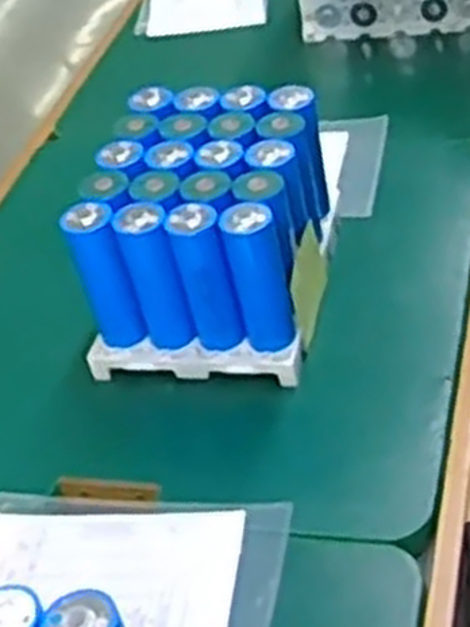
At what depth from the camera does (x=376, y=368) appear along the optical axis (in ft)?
2.904

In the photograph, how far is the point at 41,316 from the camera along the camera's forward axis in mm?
997

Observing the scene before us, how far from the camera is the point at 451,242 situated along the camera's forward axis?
989 mm

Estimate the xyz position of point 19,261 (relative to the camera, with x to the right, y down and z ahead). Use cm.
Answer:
(-21.1, -5.1, 108.4)

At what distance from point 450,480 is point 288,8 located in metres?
0.833

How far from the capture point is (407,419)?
82.2 centimetres

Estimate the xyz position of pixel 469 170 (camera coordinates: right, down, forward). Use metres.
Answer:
(0.240, -0.147, 1.065)

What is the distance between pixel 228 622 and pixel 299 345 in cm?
24.9

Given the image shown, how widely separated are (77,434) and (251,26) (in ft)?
2.389

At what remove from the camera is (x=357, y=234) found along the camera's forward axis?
1018mm

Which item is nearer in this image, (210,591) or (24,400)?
(210,591)

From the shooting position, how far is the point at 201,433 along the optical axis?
85.4cm

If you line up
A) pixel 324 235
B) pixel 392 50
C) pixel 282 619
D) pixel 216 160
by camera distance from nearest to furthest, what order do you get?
pixel 282 619, pixel 216 160, pixel 324 235, pixel 392 50

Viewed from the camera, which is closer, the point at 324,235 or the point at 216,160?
the point at 216,160

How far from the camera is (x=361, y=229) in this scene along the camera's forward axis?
3.355 feet

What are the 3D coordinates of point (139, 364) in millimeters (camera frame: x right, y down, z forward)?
(-78, 42, 894)

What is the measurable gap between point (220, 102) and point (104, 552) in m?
0.397

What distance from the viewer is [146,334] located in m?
0.888

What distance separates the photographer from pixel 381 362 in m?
0.889

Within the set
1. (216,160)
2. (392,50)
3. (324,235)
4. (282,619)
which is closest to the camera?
(282,619)

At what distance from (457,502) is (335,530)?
0.296ft

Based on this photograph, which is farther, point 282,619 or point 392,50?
point 392,50

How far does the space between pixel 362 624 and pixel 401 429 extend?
0.571 feet
